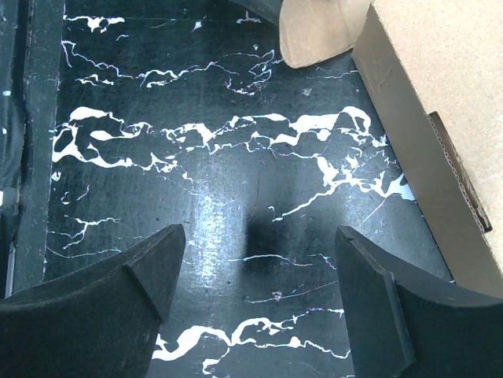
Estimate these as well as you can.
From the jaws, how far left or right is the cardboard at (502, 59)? Close to 11.2 cm to the right.
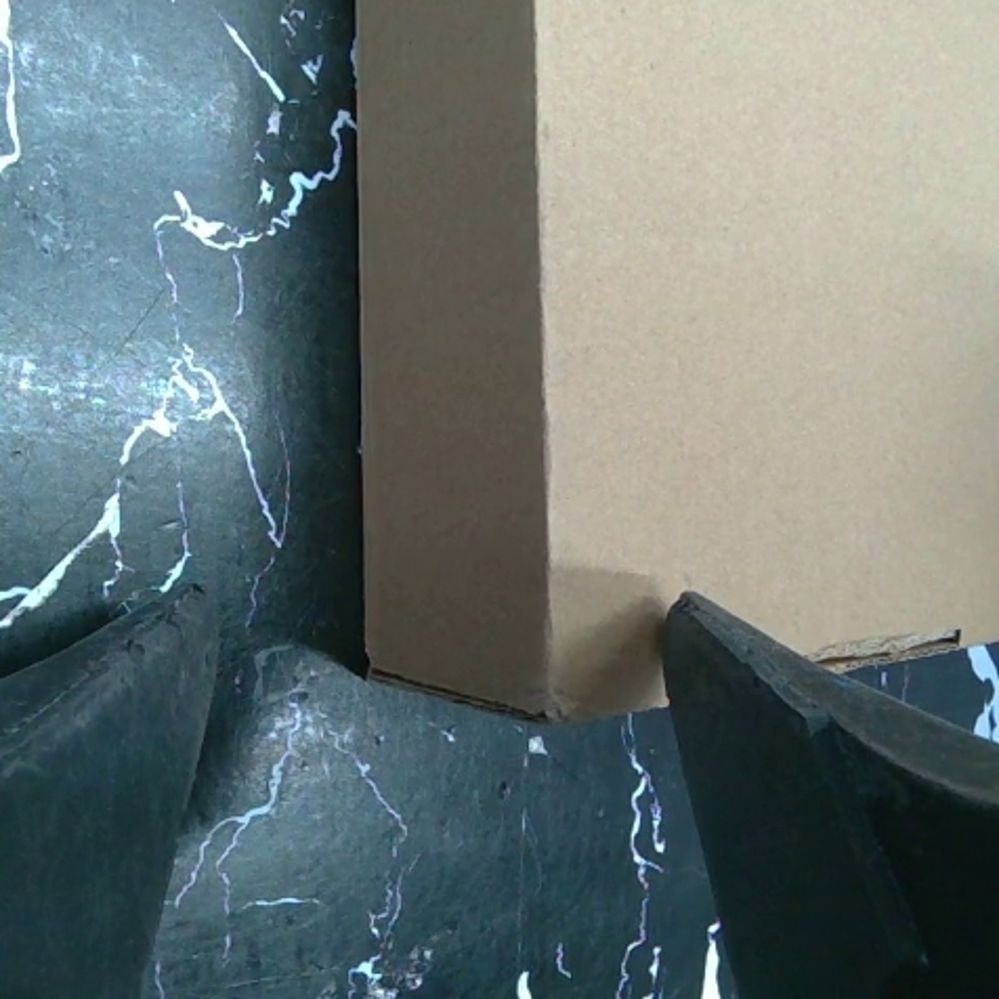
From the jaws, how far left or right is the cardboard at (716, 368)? Close to 5.0 cm to the right.
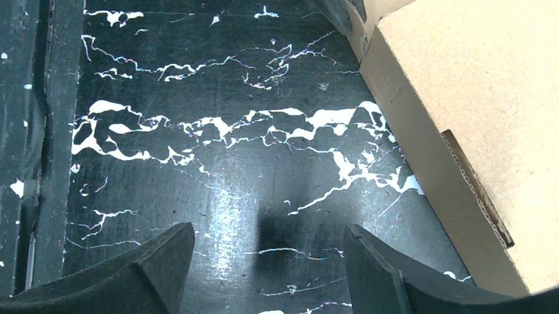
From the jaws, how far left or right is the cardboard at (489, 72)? Close to 10.2 cm to the right.
